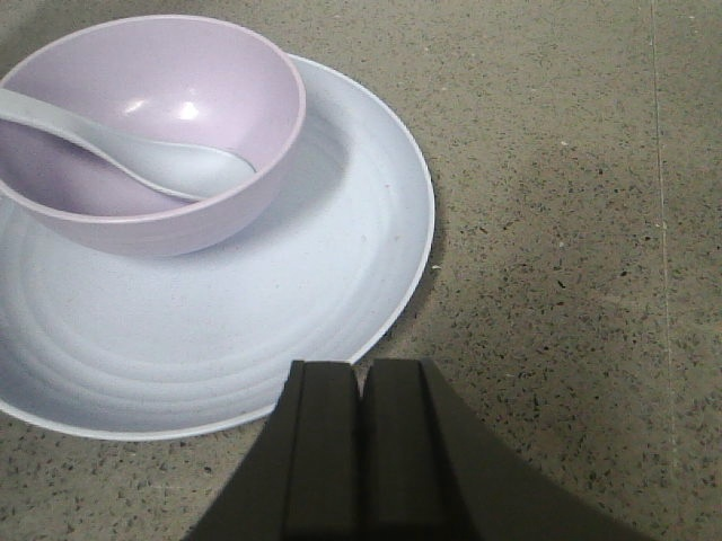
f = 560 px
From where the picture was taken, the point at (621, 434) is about 22.6cm away.
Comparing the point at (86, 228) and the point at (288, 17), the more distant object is the point at (288, 17).
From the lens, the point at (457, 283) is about 26.3cm away.
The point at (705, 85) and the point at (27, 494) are 42.9cm apart.
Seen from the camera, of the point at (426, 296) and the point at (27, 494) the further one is the point at (426, 296).
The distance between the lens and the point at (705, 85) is 36.7cm.
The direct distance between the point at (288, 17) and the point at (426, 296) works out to 24.0cm.
